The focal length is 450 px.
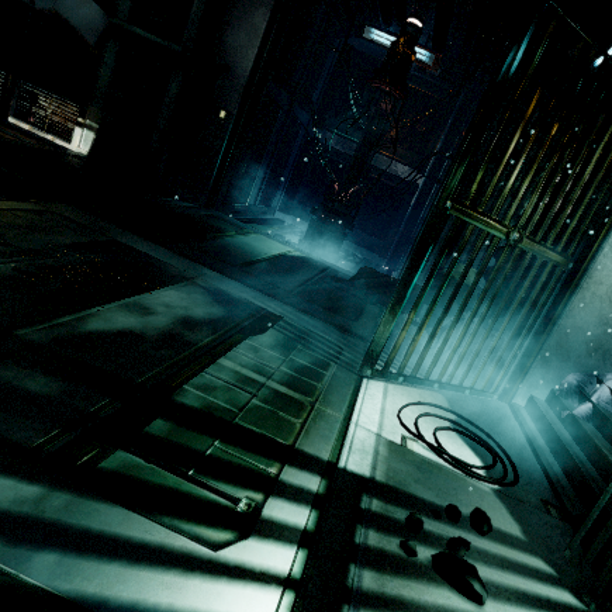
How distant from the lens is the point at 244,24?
300 inches

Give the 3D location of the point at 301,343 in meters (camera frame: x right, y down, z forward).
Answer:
(-0.02, 0.32, 3.80)

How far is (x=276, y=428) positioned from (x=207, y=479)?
1.97 feet

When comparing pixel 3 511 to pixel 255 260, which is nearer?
pixel 3 511

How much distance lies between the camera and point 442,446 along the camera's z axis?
2942mm

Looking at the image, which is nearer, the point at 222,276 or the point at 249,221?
the point at 222,276

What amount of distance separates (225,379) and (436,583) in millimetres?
1561

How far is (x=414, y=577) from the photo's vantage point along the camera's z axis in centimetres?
181

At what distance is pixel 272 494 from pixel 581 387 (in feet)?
11.4

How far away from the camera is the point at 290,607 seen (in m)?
1.51

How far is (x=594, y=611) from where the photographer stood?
1911mm

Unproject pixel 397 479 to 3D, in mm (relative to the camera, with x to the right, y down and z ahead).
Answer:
(510, 951, 2439)

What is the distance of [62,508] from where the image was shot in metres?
1.57

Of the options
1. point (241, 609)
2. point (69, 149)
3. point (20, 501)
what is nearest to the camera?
point (241, 609)

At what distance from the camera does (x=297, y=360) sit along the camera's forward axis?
3435 millimetres

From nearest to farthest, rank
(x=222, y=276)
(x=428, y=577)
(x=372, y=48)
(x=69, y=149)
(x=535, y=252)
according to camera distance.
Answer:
(x=428, y=577)
(x=535, y=252)
(x=222, y=276)
(x=69, y=149)
(x=372, y=48)

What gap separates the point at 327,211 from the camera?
890 cm

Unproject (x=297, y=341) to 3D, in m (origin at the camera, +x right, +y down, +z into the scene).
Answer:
(-0.06, 0.29, 3.82)

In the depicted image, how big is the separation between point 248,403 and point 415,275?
1597 millimetres

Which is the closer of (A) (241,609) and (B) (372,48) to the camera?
(A) (241,609)

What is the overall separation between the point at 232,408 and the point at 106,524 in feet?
3.22

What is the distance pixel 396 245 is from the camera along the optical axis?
11335 mm

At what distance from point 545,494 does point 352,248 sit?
914 centimetres
